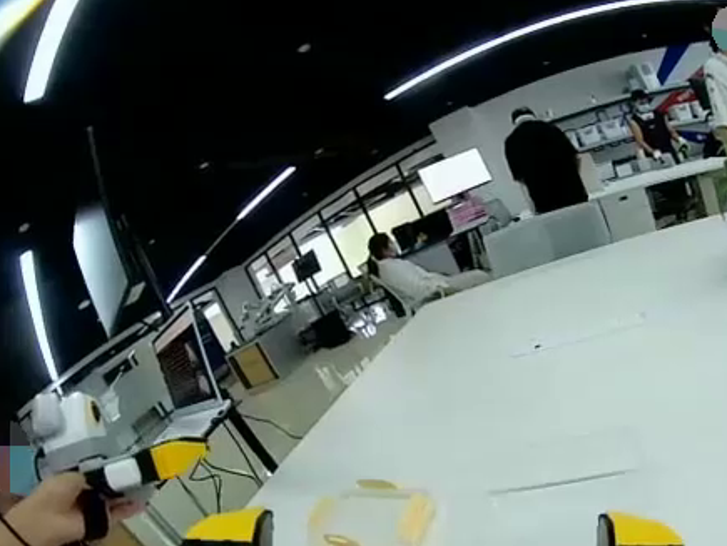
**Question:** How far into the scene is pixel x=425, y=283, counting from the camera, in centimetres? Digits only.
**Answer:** 246.8

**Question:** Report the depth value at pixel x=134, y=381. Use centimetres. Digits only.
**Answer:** 490.4

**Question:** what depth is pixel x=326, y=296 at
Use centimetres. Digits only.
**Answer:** 547.8

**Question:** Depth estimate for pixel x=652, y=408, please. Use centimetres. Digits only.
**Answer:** 27.0

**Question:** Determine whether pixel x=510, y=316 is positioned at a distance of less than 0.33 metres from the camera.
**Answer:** No.

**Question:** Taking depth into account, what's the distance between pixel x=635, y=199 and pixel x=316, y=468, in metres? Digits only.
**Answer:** 2.798

